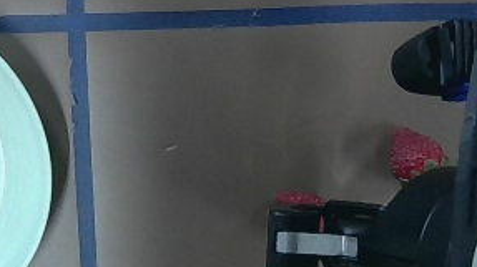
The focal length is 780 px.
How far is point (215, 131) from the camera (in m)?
0.449
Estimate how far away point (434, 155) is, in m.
0.430
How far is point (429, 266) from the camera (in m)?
0.278
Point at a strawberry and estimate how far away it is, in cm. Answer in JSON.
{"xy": [417, 153], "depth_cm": 43.0}
